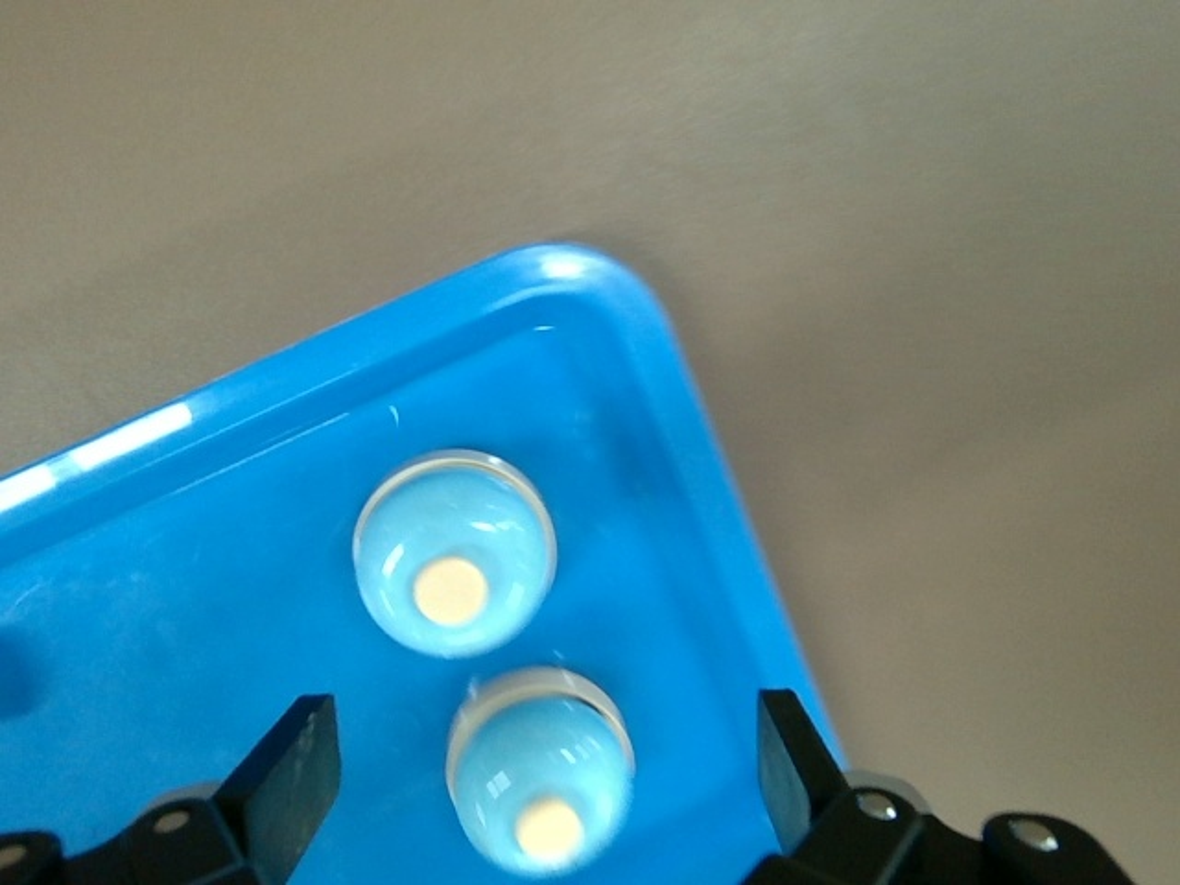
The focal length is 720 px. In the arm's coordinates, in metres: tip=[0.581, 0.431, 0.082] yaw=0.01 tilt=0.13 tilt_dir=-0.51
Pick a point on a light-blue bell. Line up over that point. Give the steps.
Light-blue bell: pixel (542, 771)
Going straight down, the gripper lands at: (536, 615)
Offset right in the image ~ -0.001 m
Offset up in the image ~ -0.052 m
Image right, in the arm's axes = (cos(yaw), sin(yaw)) = (cos(0.01), sin(0.01)) = (1.000, 0.010)
Image up, in the arm's axes = (-sin(yaw), cos(yaw)) = (-0.010, 1.000)
Move = offset right * image right + offset up * image up = -0.001 * (1.000, 0.010) + (-0.052) * (-0.010, 1.000) = (0.000, -0.052) m
Target = tip + move = (0.581, 0.431) + (0.000, -0.052) = (0.581, 0.379) m
Length of the move = sqrt(0.000**2 + (-0.052)**2) = 0.052 m
Lined up before the move (within 0.02 m)? 0.052 >= 0.02, so no
